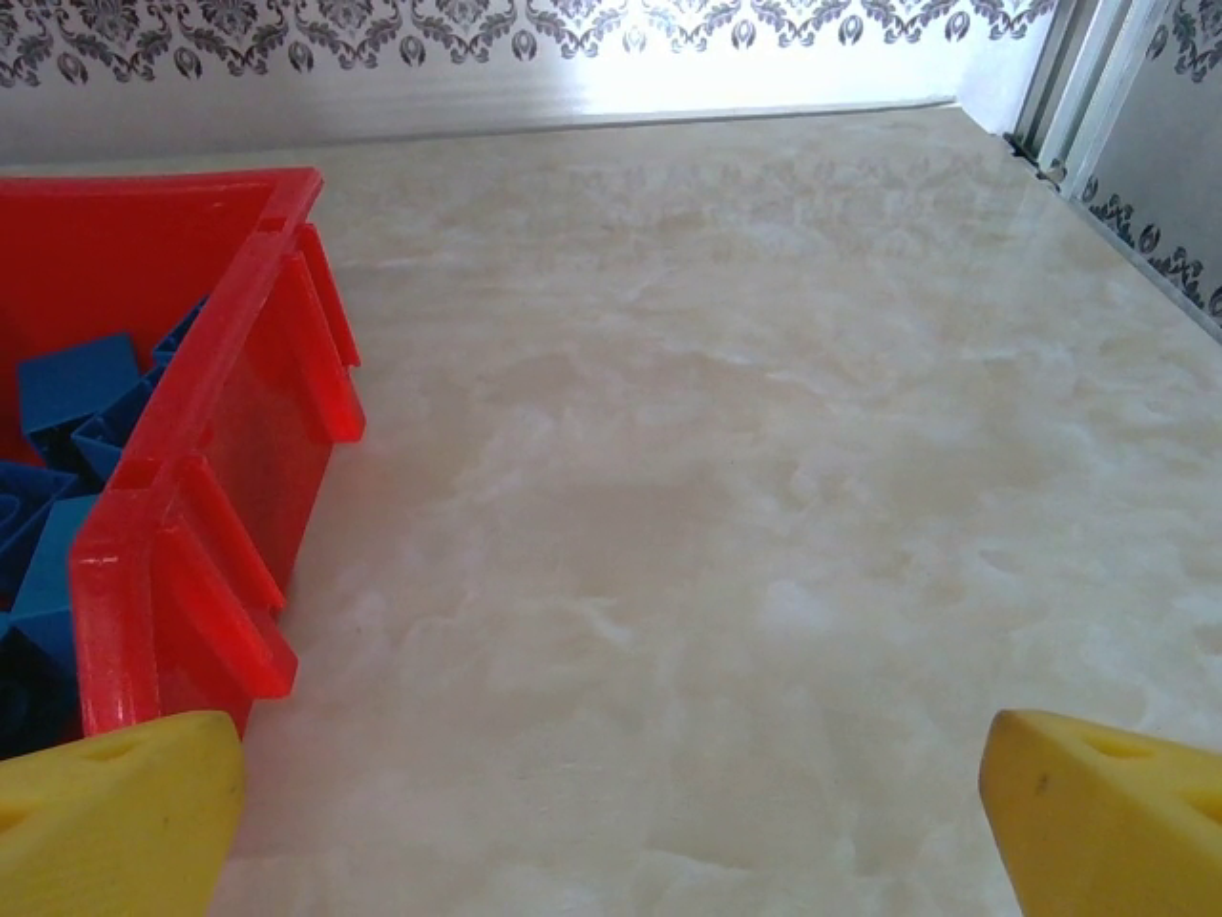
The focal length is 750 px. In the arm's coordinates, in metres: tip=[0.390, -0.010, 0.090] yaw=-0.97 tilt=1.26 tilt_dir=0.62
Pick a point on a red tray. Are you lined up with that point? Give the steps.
Red tray: pixel (184, 553)
Going straight down, the gripper lands: below the picture
Offset right in the picture ≈ -0.077 m
Offset up in the picture ≈ 0.043 m
Picture right, in the arm's axes = (cos(yaw), sin(yaw)) = (cos(-0.97), sin(-0.97)) = (0.565, -0.825)
Picture up, in the arm's axes = (-sin(yaw), cos(yaw)) = (0.825, 0.565)
Move = offset right * picture right + offset up * picture up = -0.077 * (0.565, -0.825) + 0.043 * (0.825, 0.565) = (-0.008, 0.088) m
New position = tip + move = (0.390, -0.010) + (-0.008, 0.088) = (0.382, 0.078) m
Distance to move = sqrt((-0.008)^2 + 0.088^2) = 0.088 m
Lined up (within 0.02 m)? 0.088 >= 0.02, so no
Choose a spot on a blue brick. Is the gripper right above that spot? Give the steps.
Blue brick: pixel (41, 612)
Going straight down, the gripper lands: below the picture
Offset right in the picture ≈ -0.113 m
Offset up in the picture ≈ 0.042 m
Picture right, in the arm's axes = (cos(yaw), sin(yaw)) = (cos(-0.97), sin(-0.97)) = (0.565, -0.825)
Picture up, in the arm's axes = (-sin(yaw), cos(yaw)) = (0.825, 0.565)
Move = offset right * picture right + offset up * picture up = -0.113 * (0.565, -0.825) + 0.042 * (0.825, 0.565) = (-0.029, 0.117) m
New position = tip + move = (0.390, -0.010) + (-0.029, 0.117) = (0.361, 0.107) m
Distance to move = sqrt((-0.029)^2 + 0.117^2) = 0.121 m
Lined up (within 0.02 m)? 0.121 >= 0.02, so no
